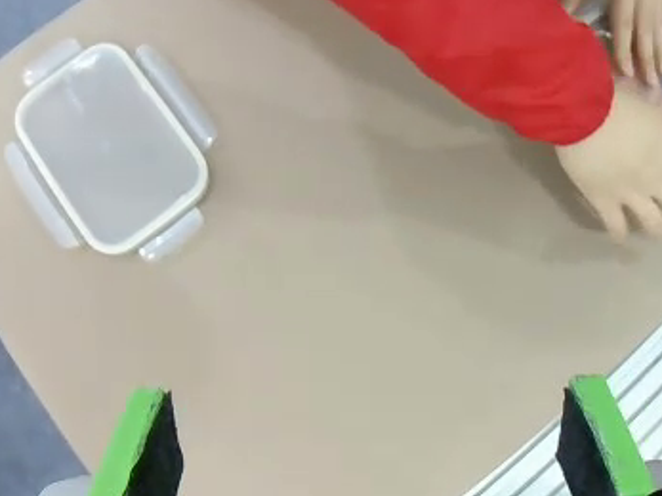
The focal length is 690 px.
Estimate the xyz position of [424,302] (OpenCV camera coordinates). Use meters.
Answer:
(0.083, 0.049, 0.610)

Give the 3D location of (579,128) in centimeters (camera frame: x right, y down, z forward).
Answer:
(17.6, -8.4, 46.6)

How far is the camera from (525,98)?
448mm

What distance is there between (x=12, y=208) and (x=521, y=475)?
0.60 metres

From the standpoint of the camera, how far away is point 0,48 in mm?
1562

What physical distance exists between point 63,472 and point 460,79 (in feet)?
4.45

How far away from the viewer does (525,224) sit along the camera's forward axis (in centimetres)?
62.3

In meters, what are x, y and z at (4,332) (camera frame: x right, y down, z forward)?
(-0.303, 0.081, 0.592)

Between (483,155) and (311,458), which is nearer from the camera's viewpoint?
(311,458)

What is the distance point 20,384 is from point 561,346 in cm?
127.5

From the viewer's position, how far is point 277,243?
0.61 meters

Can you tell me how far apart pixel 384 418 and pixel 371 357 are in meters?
0.06

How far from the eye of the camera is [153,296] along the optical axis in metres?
0.60

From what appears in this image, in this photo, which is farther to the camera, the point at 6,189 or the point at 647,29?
the point at 6,189

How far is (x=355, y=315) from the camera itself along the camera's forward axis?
0.61 meters

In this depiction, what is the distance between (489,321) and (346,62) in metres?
0.28

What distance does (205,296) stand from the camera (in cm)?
60.3

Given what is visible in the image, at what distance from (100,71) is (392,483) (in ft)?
1.53

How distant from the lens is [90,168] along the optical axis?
0.61 m

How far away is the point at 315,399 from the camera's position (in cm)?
59.5
